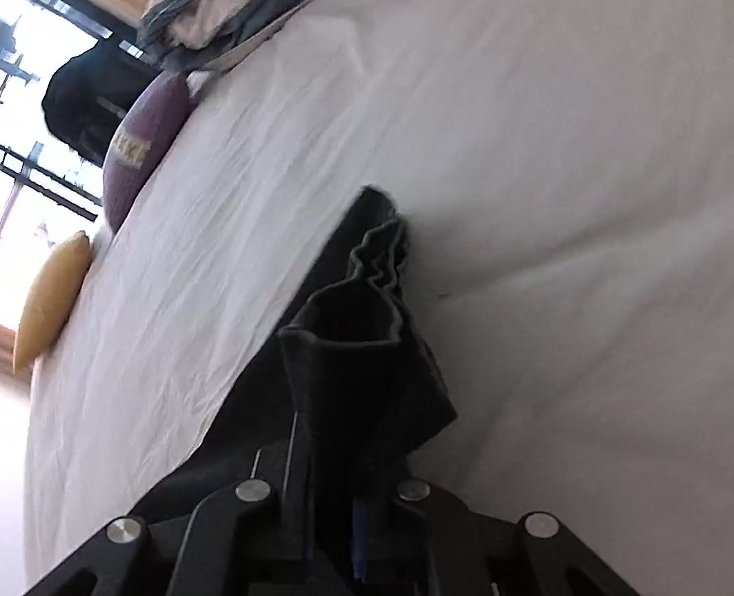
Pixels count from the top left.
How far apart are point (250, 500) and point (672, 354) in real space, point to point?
0.13m
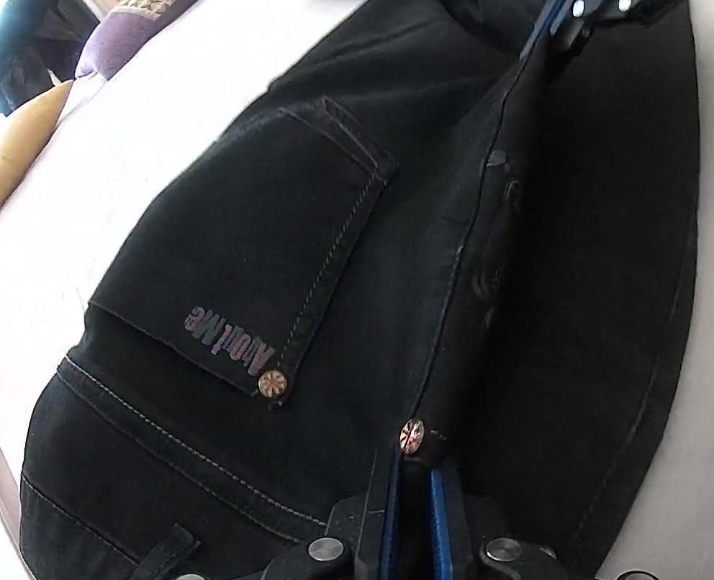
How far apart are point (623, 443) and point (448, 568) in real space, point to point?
0.11m
